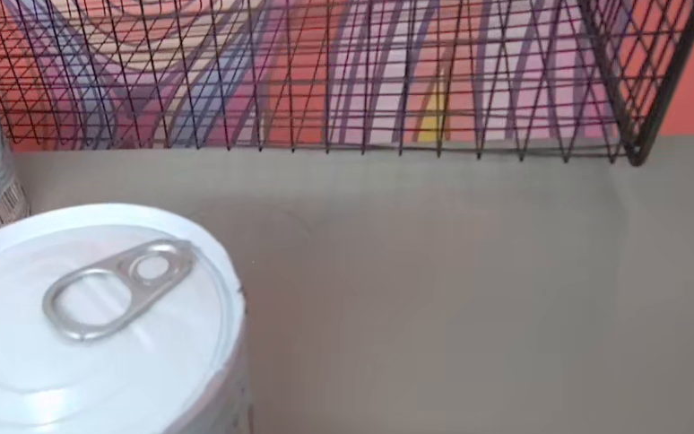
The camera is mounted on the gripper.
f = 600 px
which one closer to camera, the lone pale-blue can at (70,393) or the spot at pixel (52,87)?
The lone pale-blue can at (70,393)

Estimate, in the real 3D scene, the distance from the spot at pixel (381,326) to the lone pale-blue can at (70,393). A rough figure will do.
11 cm

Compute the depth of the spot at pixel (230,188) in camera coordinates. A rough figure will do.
25 cm

